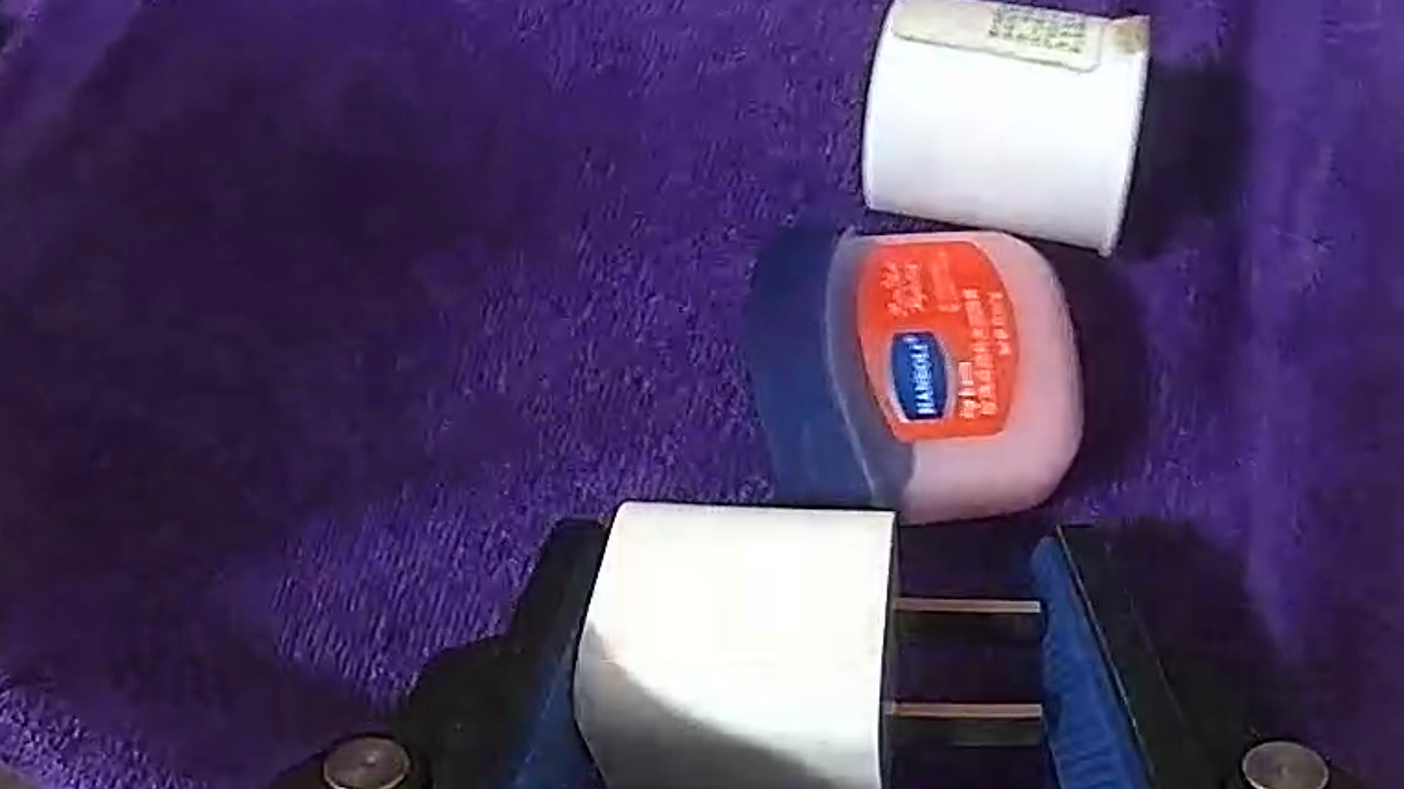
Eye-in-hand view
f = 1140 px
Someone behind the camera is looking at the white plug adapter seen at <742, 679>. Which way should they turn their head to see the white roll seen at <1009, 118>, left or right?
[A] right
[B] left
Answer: A
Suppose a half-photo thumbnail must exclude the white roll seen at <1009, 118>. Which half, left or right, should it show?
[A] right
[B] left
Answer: B
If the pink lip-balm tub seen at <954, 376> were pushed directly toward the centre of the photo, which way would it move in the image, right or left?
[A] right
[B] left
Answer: B
